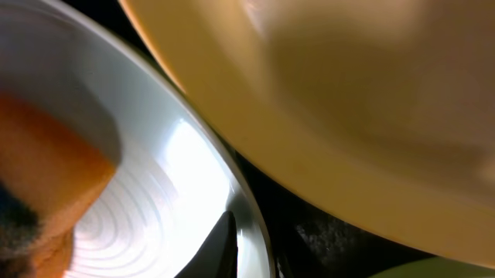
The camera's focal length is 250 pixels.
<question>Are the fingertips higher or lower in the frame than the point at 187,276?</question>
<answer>higher</answer>
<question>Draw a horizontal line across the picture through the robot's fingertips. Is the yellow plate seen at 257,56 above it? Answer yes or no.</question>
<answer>yes</answer>
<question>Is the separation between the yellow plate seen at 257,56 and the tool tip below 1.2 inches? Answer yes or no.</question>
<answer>no</answer>
